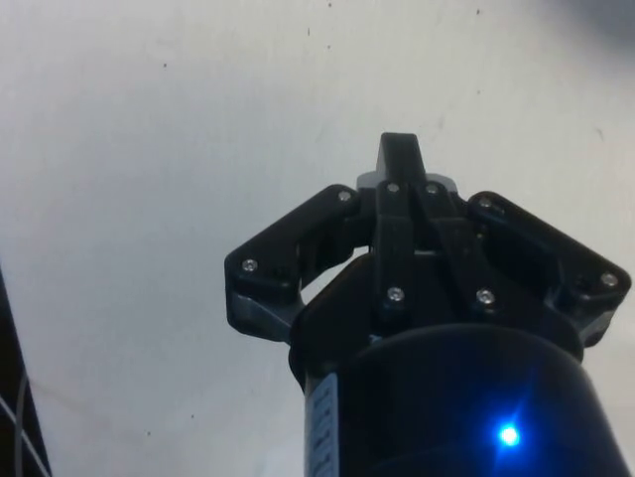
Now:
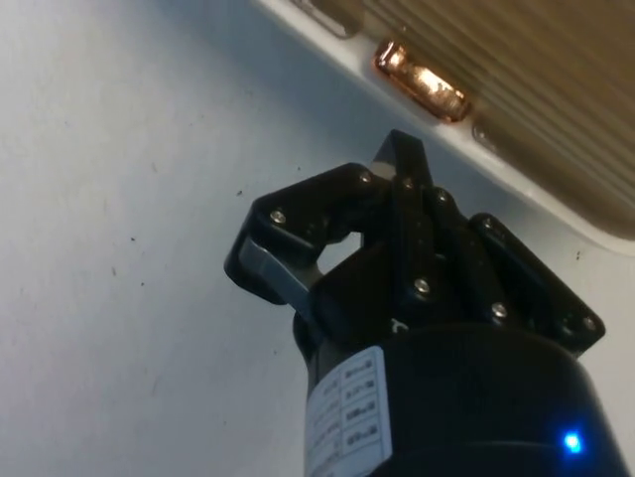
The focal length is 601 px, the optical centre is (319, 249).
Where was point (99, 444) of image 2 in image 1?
[268, 175]
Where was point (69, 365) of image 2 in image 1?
[258, 106]
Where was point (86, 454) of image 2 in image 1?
[257, 180]
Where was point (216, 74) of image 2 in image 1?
out of view
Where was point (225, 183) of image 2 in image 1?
out of view
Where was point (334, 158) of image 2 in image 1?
out of view
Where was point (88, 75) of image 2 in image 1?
out of view
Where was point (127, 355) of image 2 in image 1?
[304, 106]
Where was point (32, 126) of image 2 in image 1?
out of view
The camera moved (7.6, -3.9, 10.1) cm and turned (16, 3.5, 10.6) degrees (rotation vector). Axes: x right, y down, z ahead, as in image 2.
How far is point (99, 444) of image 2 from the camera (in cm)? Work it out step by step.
Same point in image 1: (268, 175)
Lens distortion: small
With the camera's turn undone = (268, 175) rotated by (-16, -3.5, -10.6) degrees = (233, 357)
Shift in x = 233 − 99 = 134 px
Pixels from centre = 233 − 319 = -86 px
Depth = (focal length × move right − pixels from centre × move ahead) / shift = (601 × 7.6 − (-86) × 10.1) / 134 = (4567.6 − (-868.6)) / 134 = 5436.2 / 134 = 40.6 cm
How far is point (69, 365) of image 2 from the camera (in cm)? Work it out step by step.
Same point in image 1: (258, 106)
Lens distortion: small
With the camera's turn undone = (258, 106) rotated by (-16, -3.5, -10.6) degrees = (213, 292)
Shift in x = 213 − 69 = 144 px
Pixels from centre = 213 − 319 = -106 px
Depth = (focal length × move right − pixels from centre × move ahead) / shift = (601 × 7.6 − (-106) × 10.1) / 144 = (4567.6 − (-1070.6)) / 144 = 5638.2 / 144 = 39.2 cm
